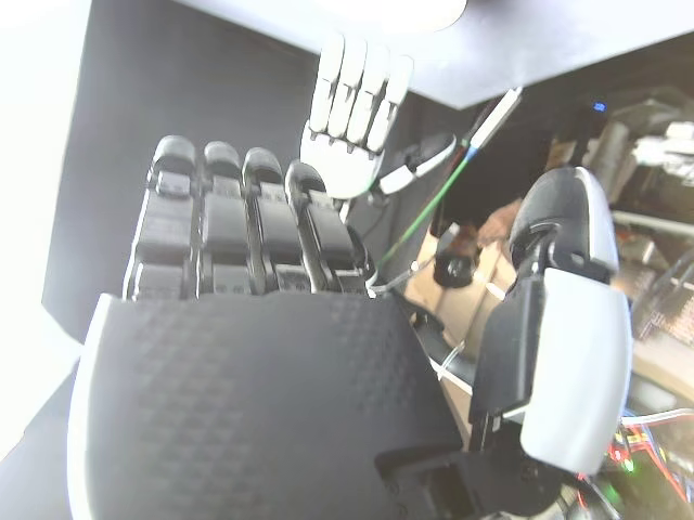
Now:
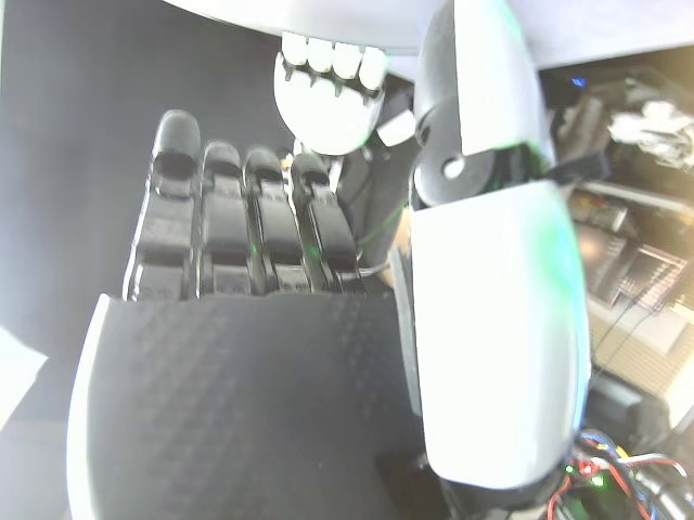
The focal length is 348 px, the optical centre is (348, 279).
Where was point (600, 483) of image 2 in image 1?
[631, 468]
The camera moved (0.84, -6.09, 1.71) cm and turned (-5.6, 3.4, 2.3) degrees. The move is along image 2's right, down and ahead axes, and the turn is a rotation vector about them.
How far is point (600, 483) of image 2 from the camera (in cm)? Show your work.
In image 1: (631, 468)
Lens distortion: too large to triangulate
Depth: about 30.8 cm
